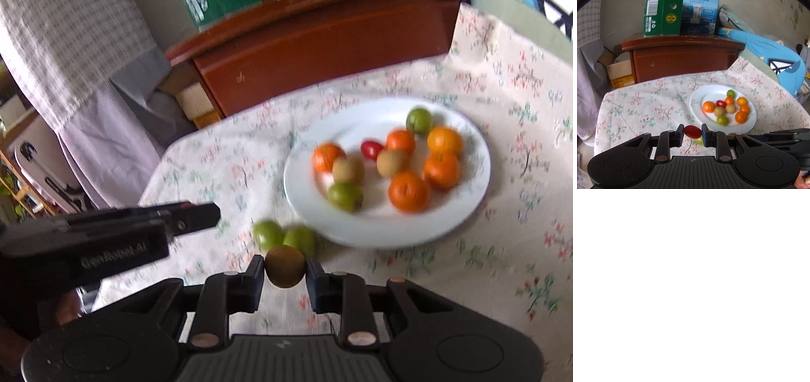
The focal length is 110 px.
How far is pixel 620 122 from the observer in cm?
23.2

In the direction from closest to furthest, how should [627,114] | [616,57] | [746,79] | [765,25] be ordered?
[627,114]
[746,79]
[616,57]
[765,25]

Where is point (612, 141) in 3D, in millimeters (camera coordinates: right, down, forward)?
(-188, 95, 185)

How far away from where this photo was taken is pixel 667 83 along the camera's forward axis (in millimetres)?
371

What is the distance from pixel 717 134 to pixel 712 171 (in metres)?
0.052

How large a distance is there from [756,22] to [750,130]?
108.7 centimetres

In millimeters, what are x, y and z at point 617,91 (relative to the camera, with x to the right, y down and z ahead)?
(-263, -31, 309)

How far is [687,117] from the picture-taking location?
0.273 m

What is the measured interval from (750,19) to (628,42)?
1053 millimetres

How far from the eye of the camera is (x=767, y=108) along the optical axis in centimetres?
33.4

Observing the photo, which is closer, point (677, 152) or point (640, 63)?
point (677, 152)

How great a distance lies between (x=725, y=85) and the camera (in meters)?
0.408

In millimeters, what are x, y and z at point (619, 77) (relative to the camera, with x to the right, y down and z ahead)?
(-353, -107, 423)

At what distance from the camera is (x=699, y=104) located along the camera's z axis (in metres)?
0.300

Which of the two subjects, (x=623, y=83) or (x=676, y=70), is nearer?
(x=676, y=70)

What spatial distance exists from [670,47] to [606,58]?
397 millimetres

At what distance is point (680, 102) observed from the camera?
310 millimetres

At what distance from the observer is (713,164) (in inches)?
2.17

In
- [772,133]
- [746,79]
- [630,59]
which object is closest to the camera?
[772,133]

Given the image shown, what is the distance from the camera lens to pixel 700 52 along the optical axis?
376 millimetres

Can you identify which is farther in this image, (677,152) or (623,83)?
(623,83)

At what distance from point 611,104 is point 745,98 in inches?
16.26

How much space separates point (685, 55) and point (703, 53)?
0.233 ft
